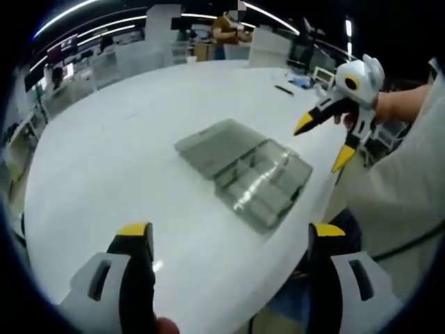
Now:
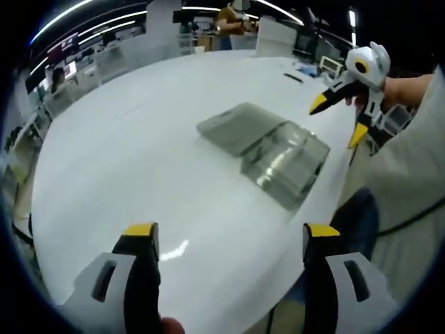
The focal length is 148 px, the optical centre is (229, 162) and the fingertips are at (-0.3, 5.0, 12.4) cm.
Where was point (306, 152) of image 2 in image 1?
[287, 172]
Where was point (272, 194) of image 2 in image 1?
[245, 219]
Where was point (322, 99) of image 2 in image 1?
[308, 118]
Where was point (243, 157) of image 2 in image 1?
[215, 180]
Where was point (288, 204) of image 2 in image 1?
[261, 230]
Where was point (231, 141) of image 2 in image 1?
[209, 161]
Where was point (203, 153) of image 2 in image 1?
[180, 172]
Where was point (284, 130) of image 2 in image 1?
[264, 149]
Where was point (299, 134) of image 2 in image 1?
[280, 154]
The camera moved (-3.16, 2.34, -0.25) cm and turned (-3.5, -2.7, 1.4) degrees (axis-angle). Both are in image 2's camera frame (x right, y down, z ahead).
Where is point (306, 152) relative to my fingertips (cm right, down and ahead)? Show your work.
Match in image 1: (287, 172)
Lens distortion: too large to triangulate
Estimated depth ≈ 25.8 cm
Right of the camera ≈ 14.9 cm
Down from the camera ≈ -2.0 cm
From the fingertips = (right, down, depth) − fingertips = (14.9, -2.0, 25.8) − (-0.3, 5.0, 12.4) = (15.2, -7.0, 13.4) cm
Between the fingers? no
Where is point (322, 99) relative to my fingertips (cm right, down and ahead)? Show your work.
Match in image 1: (308, 118)
Lens distortion: too large to triangulate
Estimated depth ≈ 22.3 cm
Right of the camera ≈ 18.0 cm
Down from the camera ≈ -12.1 cm
From the fingertips = (right, down, depth) − fingertips = (18.0, -12.1, 22.3) − (-0.3, 5.0, 12.4) = (18.3, -17.1, 9.9) cm
Between the fingers? no
